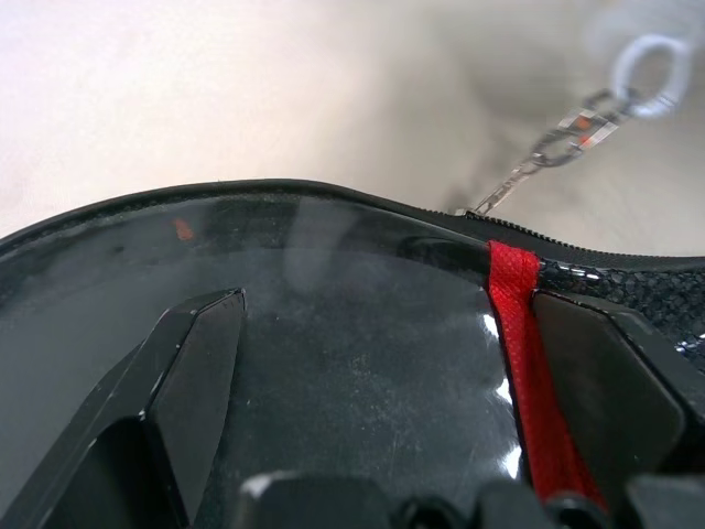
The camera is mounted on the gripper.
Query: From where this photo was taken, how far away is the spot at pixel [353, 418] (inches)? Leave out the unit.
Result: 3.8
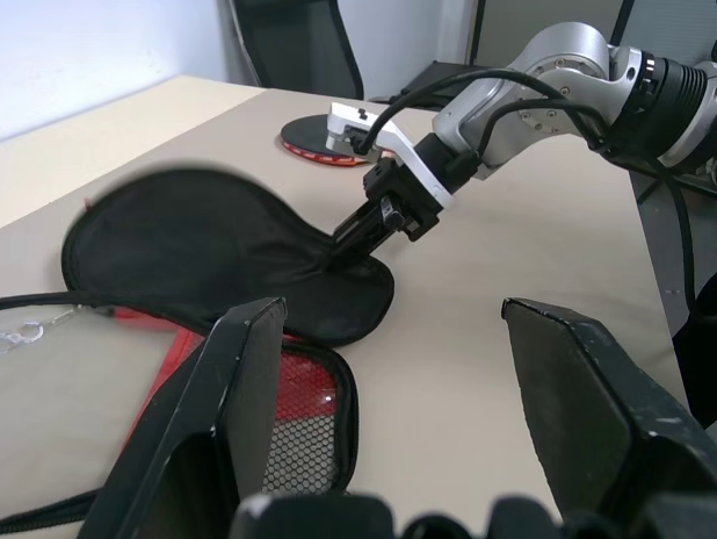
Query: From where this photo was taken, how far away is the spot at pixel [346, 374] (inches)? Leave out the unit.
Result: 11.3
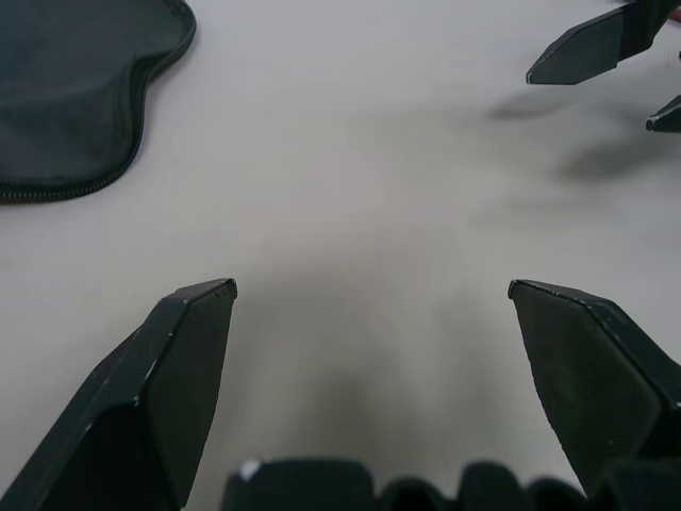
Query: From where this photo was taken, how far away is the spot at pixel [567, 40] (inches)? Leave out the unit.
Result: 7.8
